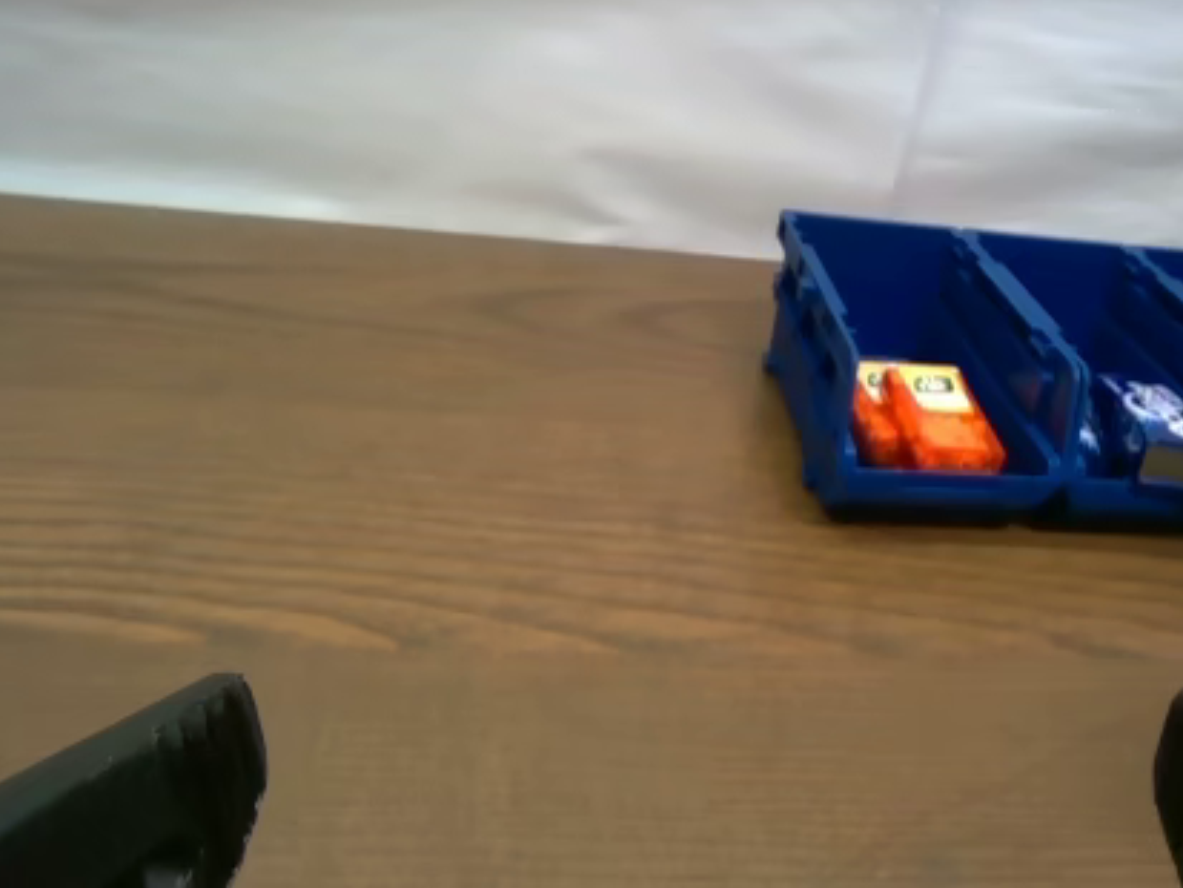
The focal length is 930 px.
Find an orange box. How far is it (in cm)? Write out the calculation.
Location: (949, 439)
Opposite edges: (892, 418), (986, 418)
Size in pixels = 986 - 892 = 94 px
Actual size ≈ 4.0 cm
Depth = focal length * actual size / size in pixels = 930 * 4.0 / 94 = 39.6 cm
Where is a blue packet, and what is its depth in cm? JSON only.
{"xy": [1164, 442], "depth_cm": 37.5}
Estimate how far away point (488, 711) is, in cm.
29.1
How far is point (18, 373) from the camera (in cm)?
40.2
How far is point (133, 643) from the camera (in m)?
0.29
